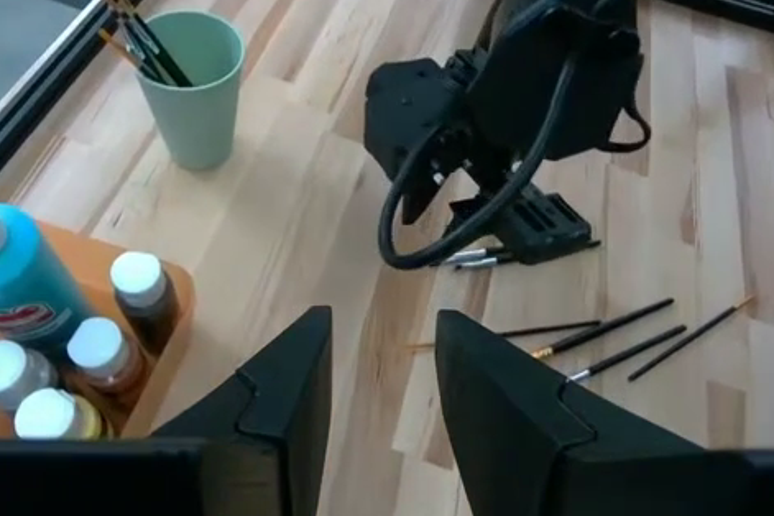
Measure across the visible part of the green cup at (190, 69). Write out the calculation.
True size ≈ 11.8 cm
Edge pixels: (178, 163), (198, 12)
Size in pixels = √((198 - 178)² + (163 - 12)²) = 152 px
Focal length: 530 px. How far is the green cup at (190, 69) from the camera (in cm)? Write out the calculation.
Distance = focal length × true size / size in pixels = 530 × 11.8 / 152 = 41.1 cm
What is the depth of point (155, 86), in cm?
36.0
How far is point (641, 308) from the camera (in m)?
0.44
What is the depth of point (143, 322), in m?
0.31
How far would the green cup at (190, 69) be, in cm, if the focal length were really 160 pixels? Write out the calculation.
Distance = focal length × true size / size in pixels = 160 × 11.8 / 152 = 12.4 cm
